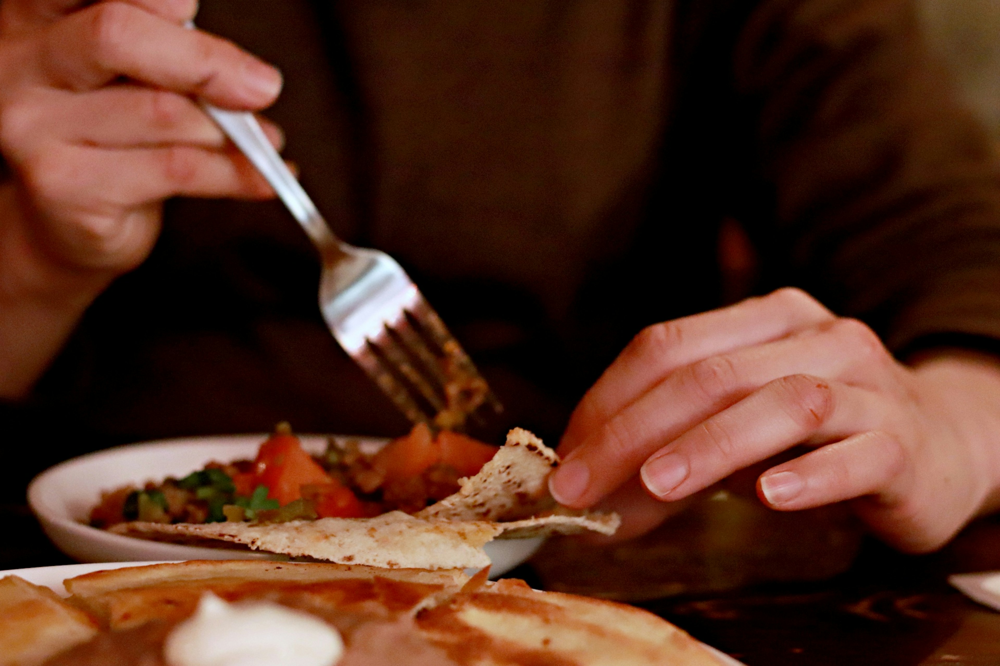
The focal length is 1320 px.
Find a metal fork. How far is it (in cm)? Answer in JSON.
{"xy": [373, 304], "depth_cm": 46.6}
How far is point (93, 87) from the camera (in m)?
0.437
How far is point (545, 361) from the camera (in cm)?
60.9
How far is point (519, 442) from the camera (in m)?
0.344
